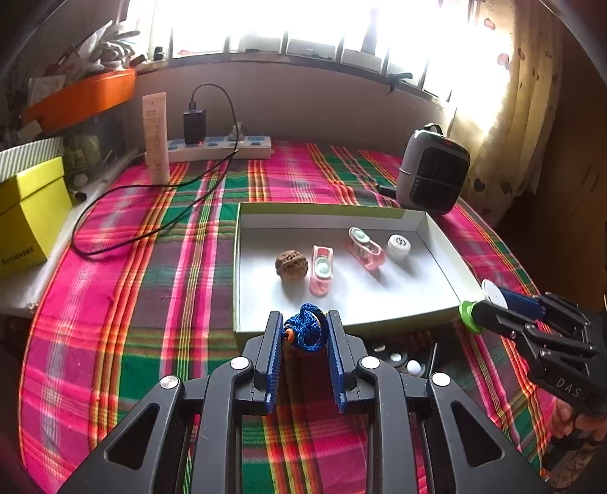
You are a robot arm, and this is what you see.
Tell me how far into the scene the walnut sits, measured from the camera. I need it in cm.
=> ~19.8 centimeters
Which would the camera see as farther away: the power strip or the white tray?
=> the power strip
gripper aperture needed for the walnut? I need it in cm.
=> ~2.9 centimeters
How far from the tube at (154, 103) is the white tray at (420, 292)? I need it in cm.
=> ~41.5 centimeters
